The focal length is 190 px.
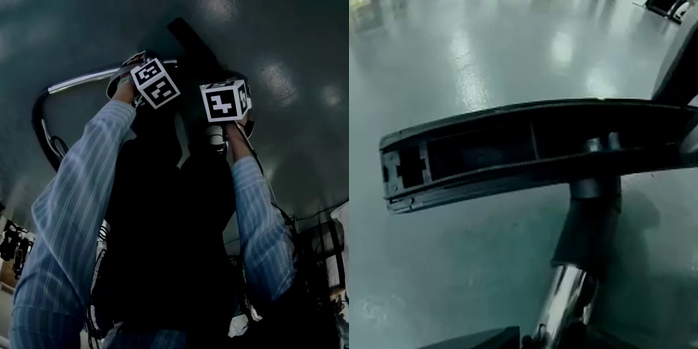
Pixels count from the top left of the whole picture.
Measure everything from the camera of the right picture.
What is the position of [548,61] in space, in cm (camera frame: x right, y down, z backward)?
(3.1, -16.3, -27.8)

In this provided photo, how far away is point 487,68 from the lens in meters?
0.271

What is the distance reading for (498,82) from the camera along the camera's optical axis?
252mm

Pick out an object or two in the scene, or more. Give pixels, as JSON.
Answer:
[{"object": "black floor nozzle", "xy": [521, 150]}, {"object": "silver wand", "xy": [559, 298]}]

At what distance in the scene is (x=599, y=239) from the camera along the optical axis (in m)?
0.106

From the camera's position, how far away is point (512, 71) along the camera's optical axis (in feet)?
0.875

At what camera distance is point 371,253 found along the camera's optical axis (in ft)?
0.453

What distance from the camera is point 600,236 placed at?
0.107m

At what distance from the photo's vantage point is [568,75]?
0.261m

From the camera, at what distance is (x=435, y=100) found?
22.9 centimetres

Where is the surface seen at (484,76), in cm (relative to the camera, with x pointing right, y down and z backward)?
(-5.2, -13.0, -26.0)
